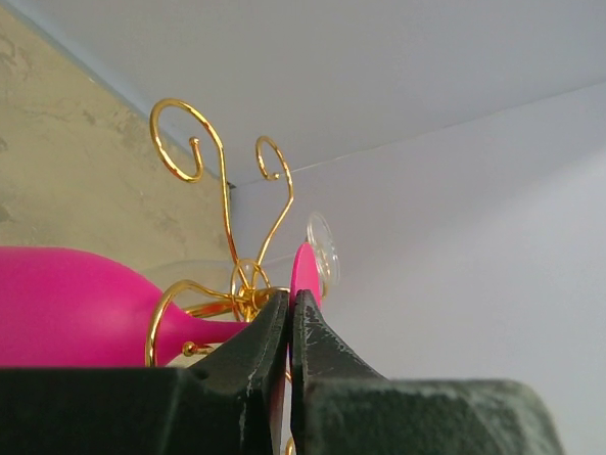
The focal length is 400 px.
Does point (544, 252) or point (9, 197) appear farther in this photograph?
point (544, 252)

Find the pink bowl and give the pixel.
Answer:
[54,306]

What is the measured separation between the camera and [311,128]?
2.762 ft

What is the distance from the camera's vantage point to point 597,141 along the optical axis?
0.754 meters

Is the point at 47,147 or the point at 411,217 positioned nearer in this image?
the point at 47,147

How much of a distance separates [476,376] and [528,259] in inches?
9.47

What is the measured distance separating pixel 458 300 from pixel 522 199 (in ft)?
0.782

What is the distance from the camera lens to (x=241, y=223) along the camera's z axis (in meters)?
0.982

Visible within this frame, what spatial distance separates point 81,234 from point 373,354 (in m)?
0.550

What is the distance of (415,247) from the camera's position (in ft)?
2.676

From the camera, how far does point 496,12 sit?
61.1 cm

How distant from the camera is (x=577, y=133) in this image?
772 millimetres

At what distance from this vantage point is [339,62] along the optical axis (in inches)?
26.88

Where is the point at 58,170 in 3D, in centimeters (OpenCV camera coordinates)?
(-31.9, -7.5, 52.5)

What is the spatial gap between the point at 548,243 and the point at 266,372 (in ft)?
2.641

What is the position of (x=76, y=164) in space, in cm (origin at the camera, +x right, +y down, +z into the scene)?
(-31.3, -8.7, 55.4)

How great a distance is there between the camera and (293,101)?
2.499ft

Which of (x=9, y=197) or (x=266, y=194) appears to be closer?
(x=9, y=197)
